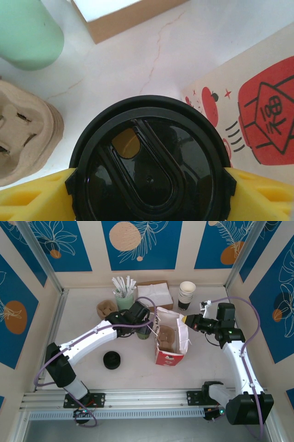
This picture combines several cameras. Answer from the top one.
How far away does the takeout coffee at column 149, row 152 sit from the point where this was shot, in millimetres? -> 92 millimetres
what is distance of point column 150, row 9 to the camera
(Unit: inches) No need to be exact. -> 12 inches
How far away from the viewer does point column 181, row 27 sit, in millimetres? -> 333 millimetres
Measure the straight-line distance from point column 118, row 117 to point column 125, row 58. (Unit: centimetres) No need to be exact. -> 24 centimetres
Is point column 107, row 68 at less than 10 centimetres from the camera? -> no
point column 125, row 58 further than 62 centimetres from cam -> no
